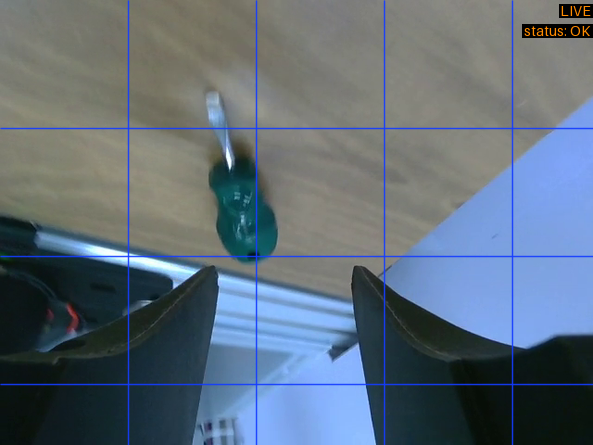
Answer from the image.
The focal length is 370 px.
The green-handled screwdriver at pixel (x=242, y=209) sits 19.4 cm from the camera.
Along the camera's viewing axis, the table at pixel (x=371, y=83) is 18.3 cm out.
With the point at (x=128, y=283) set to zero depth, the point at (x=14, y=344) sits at -5.9 cm.
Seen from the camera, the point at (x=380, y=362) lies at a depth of 9.7 cm.
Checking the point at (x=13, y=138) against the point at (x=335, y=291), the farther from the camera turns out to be the point at (x=335, y=291).
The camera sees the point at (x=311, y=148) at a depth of 20.4 cm.
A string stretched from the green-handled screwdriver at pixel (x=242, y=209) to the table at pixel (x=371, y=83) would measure 9.2 cm.
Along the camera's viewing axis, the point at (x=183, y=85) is 16.2 cm out.
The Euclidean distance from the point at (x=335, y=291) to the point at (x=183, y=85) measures 21.8 cm.
